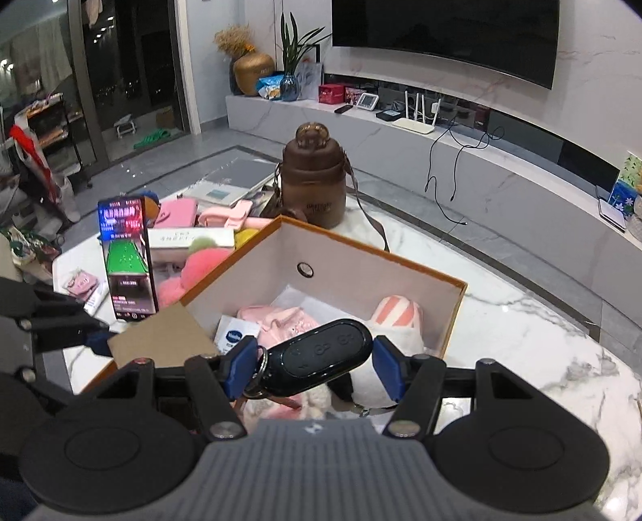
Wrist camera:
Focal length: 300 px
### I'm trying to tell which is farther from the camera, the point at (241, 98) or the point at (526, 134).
The point at (241, 98).

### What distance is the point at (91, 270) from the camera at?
43.8 centimetres.

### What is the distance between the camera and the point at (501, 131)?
119.2 centimetres.

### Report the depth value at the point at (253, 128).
211.7 centimetres.

